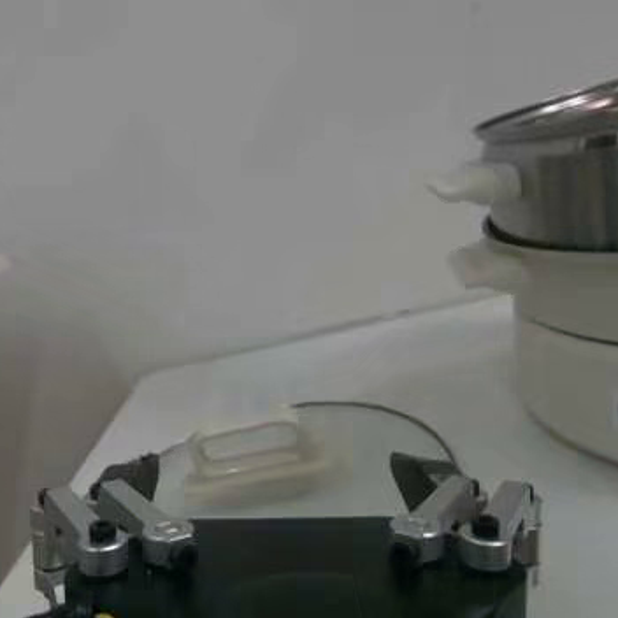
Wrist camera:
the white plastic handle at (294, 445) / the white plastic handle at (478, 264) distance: 7 inches
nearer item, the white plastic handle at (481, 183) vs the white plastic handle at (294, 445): The white plastic handle at (481, 183)
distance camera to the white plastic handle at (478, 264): 16 inches
